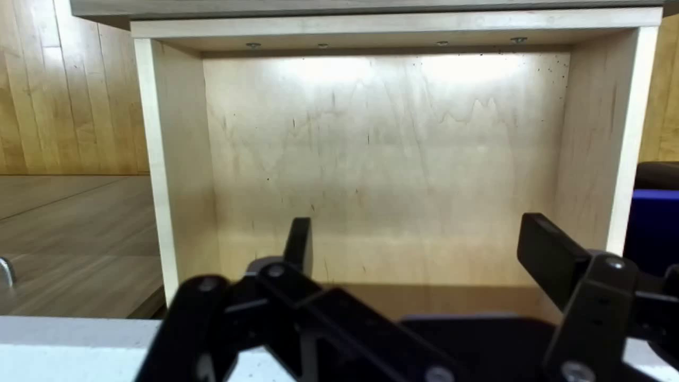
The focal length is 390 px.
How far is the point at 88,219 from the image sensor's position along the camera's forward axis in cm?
66.3

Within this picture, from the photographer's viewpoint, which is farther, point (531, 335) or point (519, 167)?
point (519, 167)

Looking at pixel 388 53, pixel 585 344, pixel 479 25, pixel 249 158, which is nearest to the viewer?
pixel 585 344

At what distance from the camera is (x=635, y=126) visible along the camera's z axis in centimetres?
27.4

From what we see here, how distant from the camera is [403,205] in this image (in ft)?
1.284

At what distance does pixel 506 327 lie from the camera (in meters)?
0.090

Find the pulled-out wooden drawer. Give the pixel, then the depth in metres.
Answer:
(381, 159), 0.383 metres

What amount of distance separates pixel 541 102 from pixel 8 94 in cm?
139.6

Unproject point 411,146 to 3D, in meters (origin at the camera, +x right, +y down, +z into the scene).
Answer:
(0.067, -0.039, 0.377)

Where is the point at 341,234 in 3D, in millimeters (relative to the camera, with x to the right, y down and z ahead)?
(-2, 50, 404)

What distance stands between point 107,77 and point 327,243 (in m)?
1.017

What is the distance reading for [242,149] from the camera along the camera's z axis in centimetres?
39.1

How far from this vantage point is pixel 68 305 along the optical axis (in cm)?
35.8

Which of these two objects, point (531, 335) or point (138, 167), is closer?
point (531, 335)

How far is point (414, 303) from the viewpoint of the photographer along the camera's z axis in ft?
1.357

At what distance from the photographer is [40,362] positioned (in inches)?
10.97

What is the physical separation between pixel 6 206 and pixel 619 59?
3.299 feet

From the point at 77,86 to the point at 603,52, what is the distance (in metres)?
1.269
